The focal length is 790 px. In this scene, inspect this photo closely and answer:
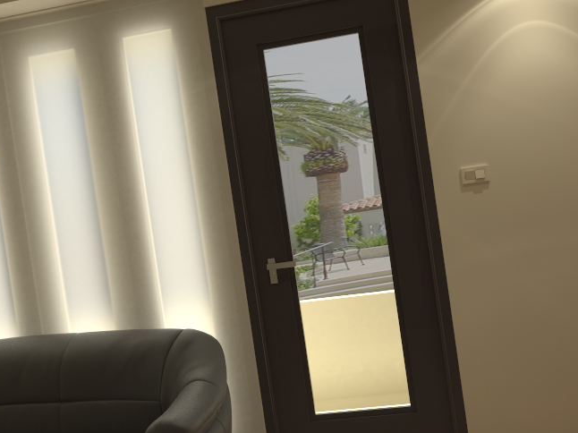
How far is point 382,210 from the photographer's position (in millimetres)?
4015

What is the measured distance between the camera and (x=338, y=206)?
13.3 ft

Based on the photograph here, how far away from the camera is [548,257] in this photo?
12.6 ft

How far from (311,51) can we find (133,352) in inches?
68.6

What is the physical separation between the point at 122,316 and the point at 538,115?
233 cm

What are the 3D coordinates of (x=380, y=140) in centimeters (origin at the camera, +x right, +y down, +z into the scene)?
(46, -38, 397)

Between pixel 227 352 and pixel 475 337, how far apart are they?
49.1 inches

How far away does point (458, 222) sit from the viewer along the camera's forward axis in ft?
12.8

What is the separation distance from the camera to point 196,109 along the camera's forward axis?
4.06 meters

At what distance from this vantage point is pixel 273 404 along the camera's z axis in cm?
409

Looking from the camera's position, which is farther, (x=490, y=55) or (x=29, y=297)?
(x=29, y=297)

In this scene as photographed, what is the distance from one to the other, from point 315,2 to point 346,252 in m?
1.27

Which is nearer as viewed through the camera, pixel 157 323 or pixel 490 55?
pixel 490 55

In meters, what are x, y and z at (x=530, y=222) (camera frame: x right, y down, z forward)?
(1.16, 0.03, 3.86)

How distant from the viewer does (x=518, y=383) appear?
154 inches

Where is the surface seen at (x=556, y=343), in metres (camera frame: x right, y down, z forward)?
(1.29, 0.61, 3.87)

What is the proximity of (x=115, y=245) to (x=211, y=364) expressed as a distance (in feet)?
2.88

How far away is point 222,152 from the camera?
13.3ft

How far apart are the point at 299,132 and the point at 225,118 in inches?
15.3

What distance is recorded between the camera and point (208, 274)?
13.4ft

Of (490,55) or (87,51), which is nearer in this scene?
(490,55)
